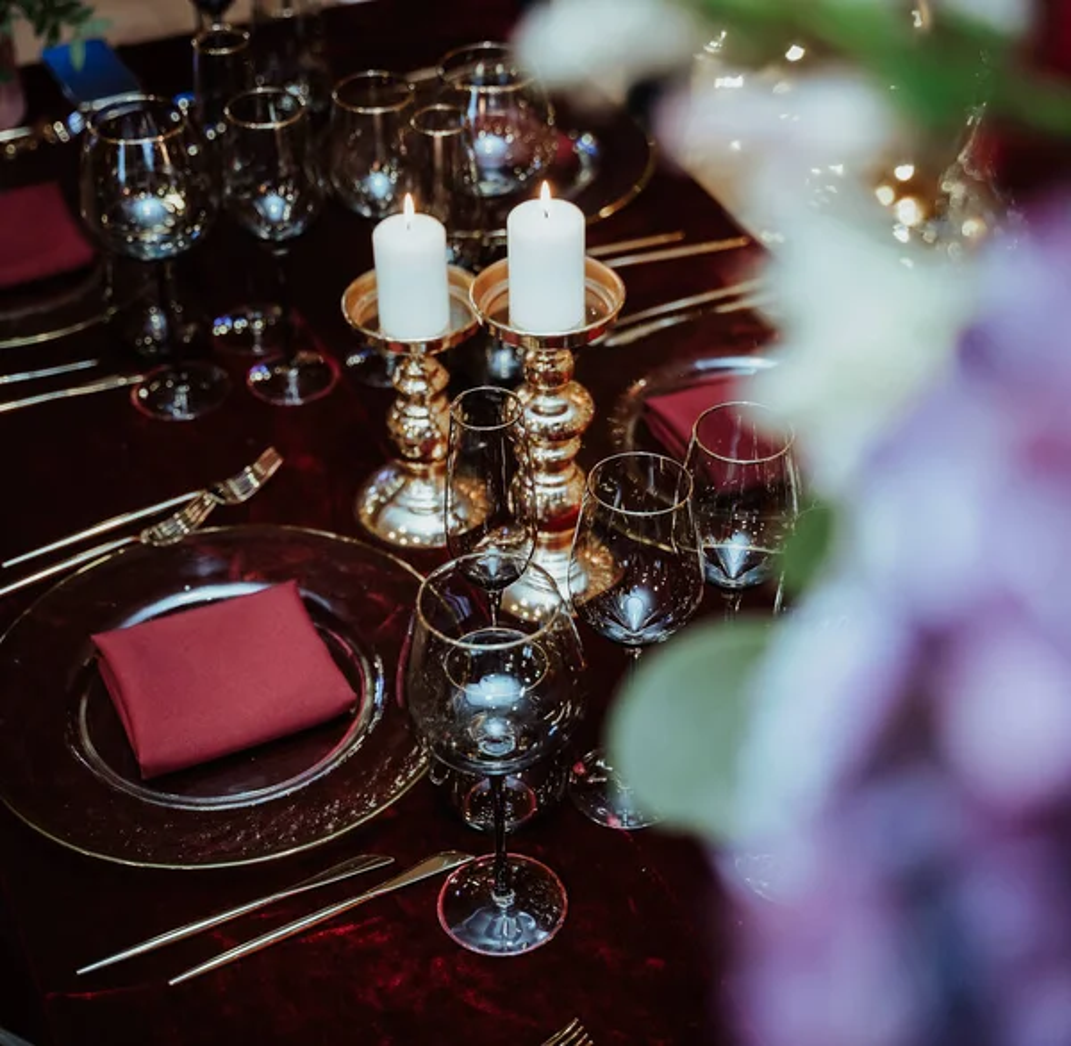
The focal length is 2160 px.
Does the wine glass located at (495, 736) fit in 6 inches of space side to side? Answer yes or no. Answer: Yes.
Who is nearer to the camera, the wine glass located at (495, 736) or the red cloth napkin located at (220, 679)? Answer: The wine glass.
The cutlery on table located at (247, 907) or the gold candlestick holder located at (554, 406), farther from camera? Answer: The gold candlestick holder.
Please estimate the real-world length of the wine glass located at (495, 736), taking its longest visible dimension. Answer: 20.8 centimetres.
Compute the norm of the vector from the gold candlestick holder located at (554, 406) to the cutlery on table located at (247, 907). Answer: 39.1 centimetres.
